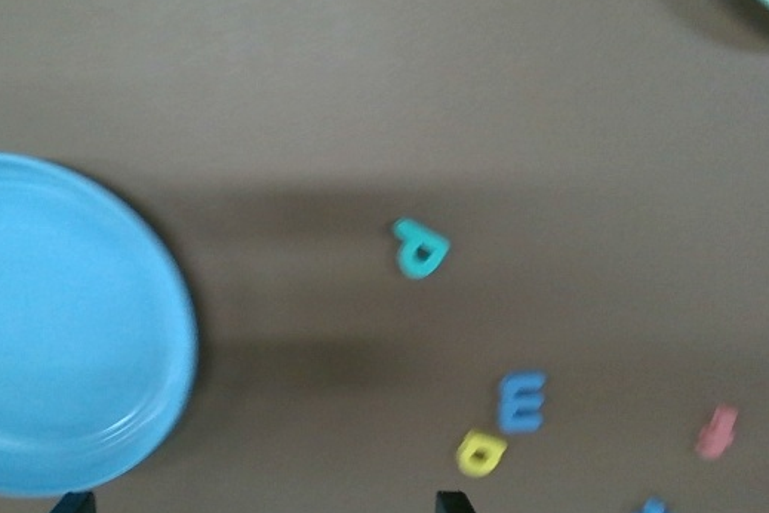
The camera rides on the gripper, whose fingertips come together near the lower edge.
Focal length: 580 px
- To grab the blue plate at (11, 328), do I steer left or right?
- left
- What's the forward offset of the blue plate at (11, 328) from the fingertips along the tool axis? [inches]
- approx. 6.5 inches
